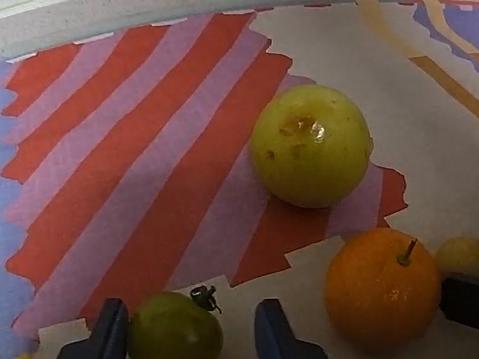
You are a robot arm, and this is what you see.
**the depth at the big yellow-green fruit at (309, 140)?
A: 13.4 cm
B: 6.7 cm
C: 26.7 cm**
A: 13.4 cm

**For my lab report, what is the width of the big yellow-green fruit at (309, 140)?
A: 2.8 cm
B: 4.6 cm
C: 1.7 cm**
B: 4.6 cm

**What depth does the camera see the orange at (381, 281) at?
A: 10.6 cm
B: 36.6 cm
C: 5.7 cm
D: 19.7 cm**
A: 10.6 cm

